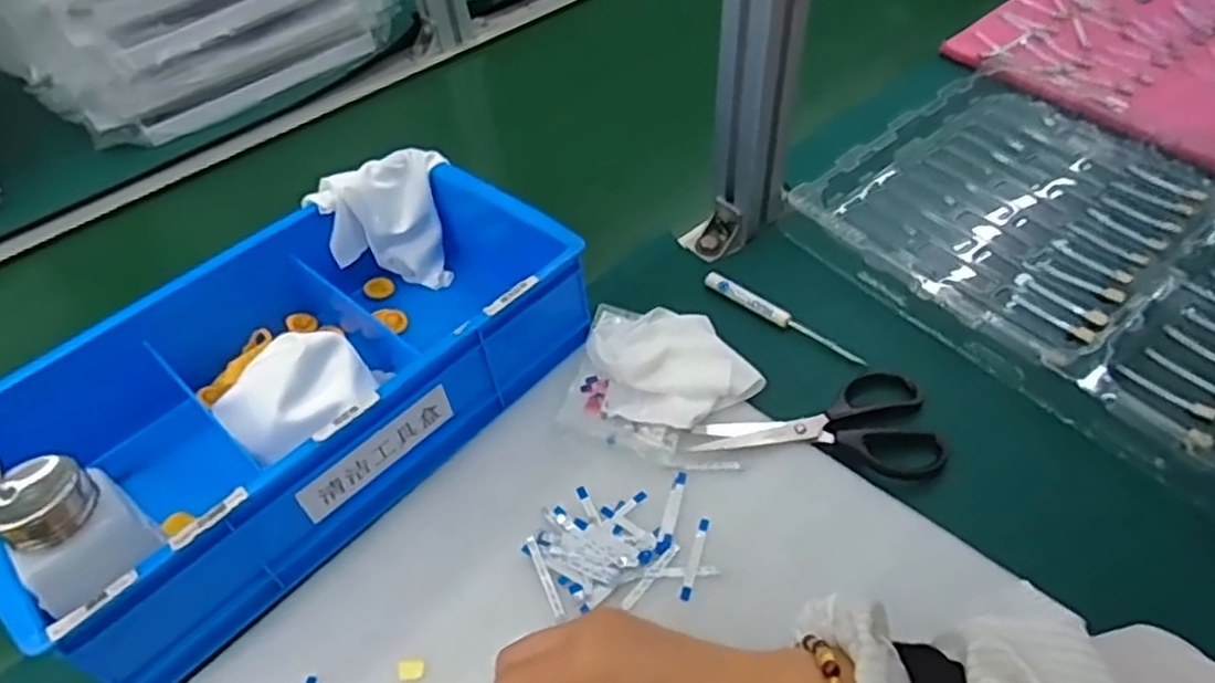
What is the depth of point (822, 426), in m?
0.475
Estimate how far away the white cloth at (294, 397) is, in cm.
48.0
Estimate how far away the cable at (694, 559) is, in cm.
43.4
